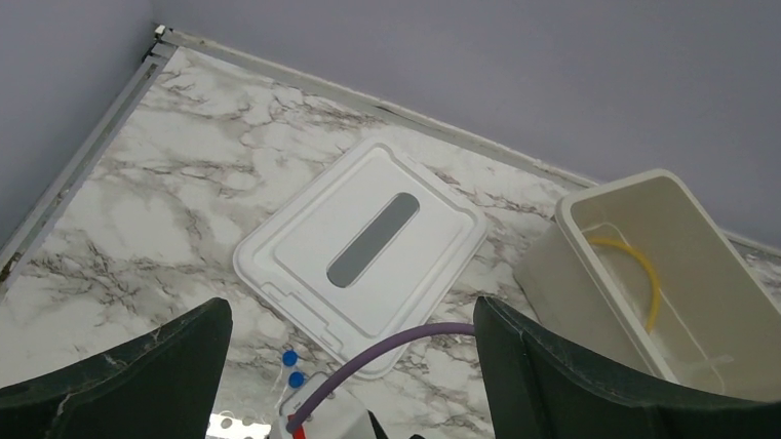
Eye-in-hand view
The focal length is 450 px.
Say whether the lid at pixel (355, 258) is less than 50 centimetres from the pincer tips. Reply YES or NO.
YES.
